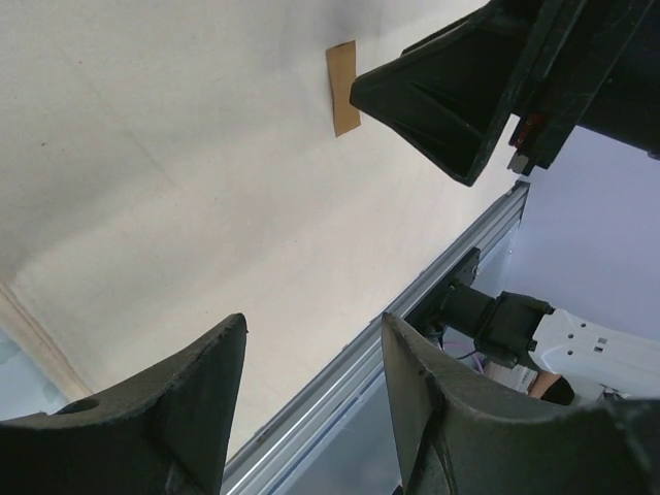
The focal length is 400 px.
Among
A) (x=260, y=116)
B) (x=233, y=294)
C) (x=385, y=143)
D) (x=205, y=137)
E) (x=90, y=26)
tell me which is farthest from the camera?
(x=385, y=143)

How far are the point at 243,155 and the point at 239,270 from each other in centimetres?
7.2

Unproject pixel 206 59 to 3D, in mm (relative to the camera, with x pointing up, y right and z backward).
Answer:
(88, -60, -184)

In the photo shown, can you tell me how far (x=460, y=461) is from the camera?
6.2 centimetres

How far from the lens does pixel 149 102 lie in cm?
17.1

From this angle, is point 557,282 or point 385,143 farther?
point 557,282

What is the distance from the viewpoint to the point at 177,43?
0.171 meters

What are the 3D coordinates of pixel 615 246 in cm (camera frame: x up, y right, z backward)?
(0.6, 46.4, -66.2)

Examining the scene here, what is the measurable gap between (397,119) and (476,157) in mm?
46

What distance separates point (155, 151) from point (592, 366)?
17.30 inches

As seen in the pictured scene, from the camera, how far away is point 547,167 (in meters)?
0.167

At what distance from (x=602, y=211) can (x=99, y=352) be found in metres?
0.720

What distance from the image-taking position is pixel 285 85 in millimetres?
223

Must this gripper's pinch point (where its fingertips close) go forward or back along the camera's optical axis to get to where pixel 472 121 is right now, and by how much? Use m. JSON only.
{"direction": "forward", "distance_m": 0.022}

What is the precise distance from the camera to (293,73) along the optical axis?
0.737 ft

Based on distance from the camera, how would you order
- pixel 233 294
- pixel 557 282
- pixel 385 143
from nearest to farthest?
pixel 233 294 < pixel 385 143 < pixel 557 282

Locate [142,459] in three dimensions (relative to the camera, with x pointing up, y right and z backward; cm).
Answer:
(-3.4, -3.2, -6.5)

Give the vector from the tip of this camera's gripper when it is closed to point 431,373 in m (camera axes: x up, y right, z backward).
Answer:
(-0.002, 0.029, 0.060)

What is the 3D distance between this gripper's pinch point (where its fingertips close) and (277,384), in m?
0.209

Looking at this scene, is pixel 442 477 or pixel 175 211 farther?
pixel 175 211

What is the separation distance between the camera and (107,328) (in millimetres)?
196

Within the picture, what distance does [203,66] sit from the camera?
0.602 feet

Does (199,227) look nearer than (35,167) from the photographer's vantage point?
No

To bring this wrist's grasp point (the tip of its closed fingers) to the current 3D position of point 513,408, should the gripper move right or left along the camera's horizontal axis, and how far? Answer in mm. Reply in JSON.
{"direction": "right", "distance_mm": 36}

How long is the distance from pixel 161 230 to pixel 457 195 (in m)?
0.366

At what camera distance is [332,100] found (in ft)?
0.842

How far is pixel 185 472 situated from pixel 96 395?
2.4 cm
